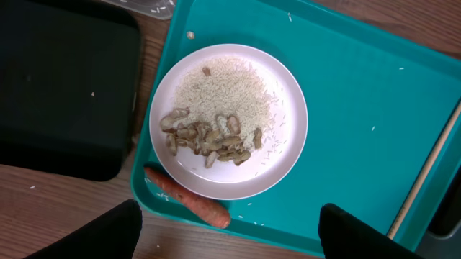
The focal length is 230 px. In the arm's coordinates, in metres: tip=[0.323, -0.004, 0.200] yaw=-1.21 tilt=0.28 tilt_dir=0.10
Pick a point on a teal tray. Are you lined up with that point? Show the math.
Teal tray: at (379, 83)
Spot straight below the gripper: (218, 130)
Gap right in the picture ~ 0.208 m
Gap up in the picture ~ 0.057 m
Picture right, in the arm's axes = (cos(yaw), sin(yaw)) = (cos(-1.21), sin(-1.21)) = (0.353, -0.936)
Picture up, in the arm's axes = (-sin(yaw), cos(yaw)) = (0.936, 0.353)
Move = gap right * picture right + gap up * picture up = 0.208 * (0.353, -0.936) + 0.057 * (0.936, 0.353) = (0.127, -0.175) m
Goal = tip + move = (0.323, -0.004) + (0.127, -0.175) = (0.450, -0.179) m
Distance to move = sqrt(0.127**2 + (-0.175)**2) = 0.216 m
Lined up (within 0.02 m)? 0.216 >= 0.02, so no
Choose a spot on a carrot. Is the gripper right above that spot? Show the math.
Carrot: at (205, 208)
Spot straight below the gripper: (218, 130)
Gap right in the picture ~ -0.016 m
Gap up in the picture ~ -0.099 m
Picture right, in the arm's axes = (cos(yaw), sin(yaw)) = (cos(-1.21), sin(-1.21)) = (0.353, -0.936)
Picture up, in the arm's axes = (-sin(yaw), cos(yaw)) = (0.936, 0.353)
Move = gap right * picture right + gap up * picture up = -0.016 * (0.353, -0.936) + (-0.099) * (0.936, 0.353) = (-0.098, -0.020) m
Goal = tip + move = (0.323, -0.004) + (-0.098, -0.020) = (0.225, -0.024) m
Distance to move = sqrt((-0.098)**2 + (-0.020)**2) = 0.100 m
Lined up (within 0.02 m)? 0.100 >= 0.02, so no
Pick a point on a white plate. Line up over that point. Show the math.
White plate: at (227, 182)
Spot straight below the gripper: (218, 130)
Gap right in the picture ~ 0.013 m
Gap up in the picture ~ -0.073 m
Picture right, in the arm's axes = (cos(yaw), sin(yaw)) = (cos(-1.21), sin(-1.21)) = (0.353, -0.936)
Picture up, in the arm's axes = (-sin(yaw), cos(yaw)) = (0.936, 0.353)
Move = gap right * picture right + gap up * picture up = 0.013 * (0.353, -0.936) + (-0.073) * (0.936, 0.353) = (-0.064, -0.038) m
Goal = tip + move = (0.323, -0.004) + (-0.064, -0.038) = (0.259, -0.042) m
Distance to move = sqrt((-0.064)**2 + (-0.038)**2) = 0.074 m
Already lined up (within 0.02 m)? 0.074 >= 0.02, so no
